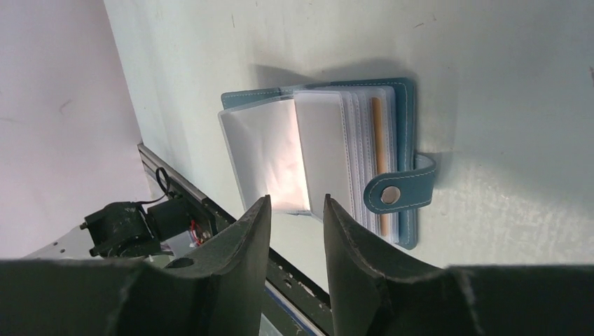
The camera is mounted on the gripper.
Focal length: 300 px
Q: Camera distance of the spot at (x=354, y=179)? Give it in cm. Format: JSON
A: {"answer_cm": 16.8}
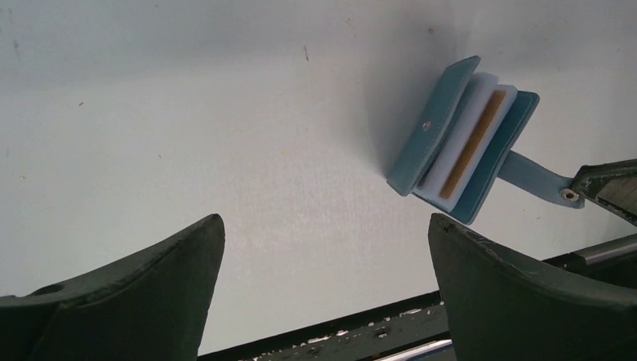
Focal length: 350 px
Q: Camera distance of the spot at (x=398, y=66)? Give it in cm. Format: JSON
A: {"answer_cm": 27.9}
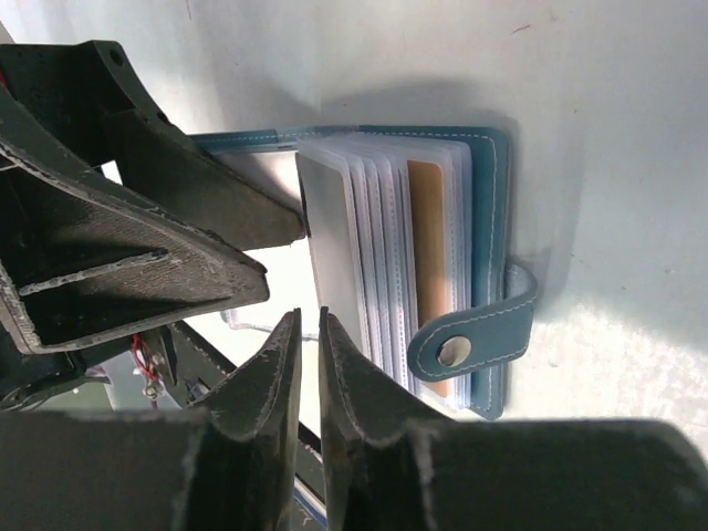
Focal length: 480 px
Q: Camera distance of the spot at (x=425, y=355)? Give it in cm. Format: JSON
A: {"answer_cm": 12.4}
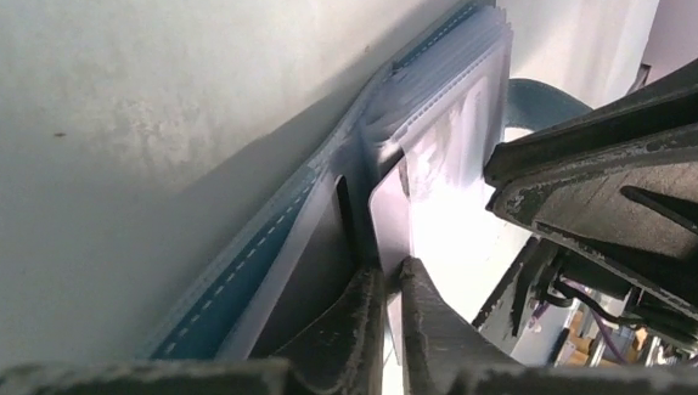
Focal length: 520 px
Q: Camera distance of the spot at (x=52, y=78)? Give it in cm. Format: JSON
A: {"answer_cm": 7.2}
